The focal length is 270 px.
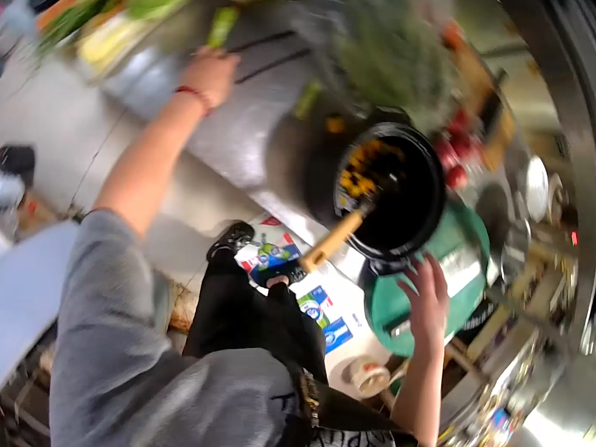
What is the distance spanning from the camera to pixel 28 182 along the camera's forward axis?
37.13 inches

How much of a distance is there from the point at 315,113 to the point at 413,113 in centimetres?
18.9

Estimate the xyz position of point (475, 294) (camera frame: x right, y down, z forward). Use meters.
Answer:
(0.564, 0.202, 0.683)

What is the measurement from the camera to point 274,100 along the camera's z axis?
45.8 cm

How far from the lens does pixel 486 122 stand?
1.906 feet

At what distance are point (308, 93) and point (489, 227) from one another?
0.711 metres

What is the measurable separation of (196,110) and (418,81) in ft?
1.210

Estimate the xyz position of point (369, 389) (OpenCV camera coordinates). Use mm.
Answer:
(530, 1128, 1544)

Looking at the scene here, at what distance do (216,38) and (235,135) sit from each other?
202mm

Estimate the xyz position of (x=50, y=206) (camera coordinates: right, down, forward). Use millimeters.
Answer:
(-1309, -137, 969)

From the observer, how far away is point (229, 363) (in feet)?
0.726

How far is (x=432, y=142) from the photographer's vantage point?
0.575 meters

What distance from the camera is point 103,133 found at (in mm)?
1089

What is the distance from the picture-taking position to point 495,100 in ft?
1.978

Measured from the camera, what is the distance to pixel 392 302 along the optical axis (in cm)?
55.6

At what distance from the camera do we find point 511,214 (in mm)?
715

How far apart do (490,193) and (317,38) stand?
67.5 centimetres

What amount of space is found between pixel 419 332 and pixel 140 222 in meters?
0.413
